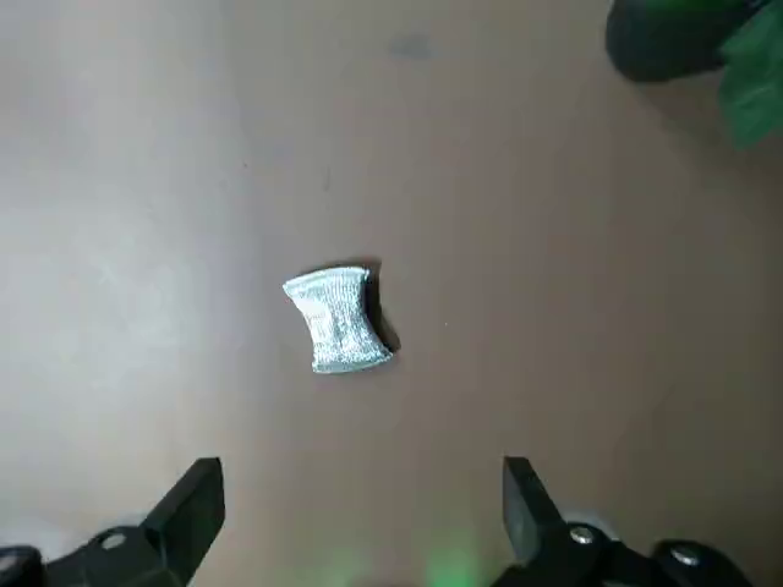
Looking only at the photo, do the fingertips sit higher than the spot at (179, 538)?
Yes
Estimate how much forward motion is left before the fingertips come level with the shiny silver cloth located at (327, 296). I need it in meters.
Around 0.351 m
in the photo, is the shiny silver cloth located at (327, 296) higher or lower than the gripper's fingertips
Higher
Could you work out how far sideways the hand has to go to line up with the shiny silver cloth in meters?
0.063 m to the left
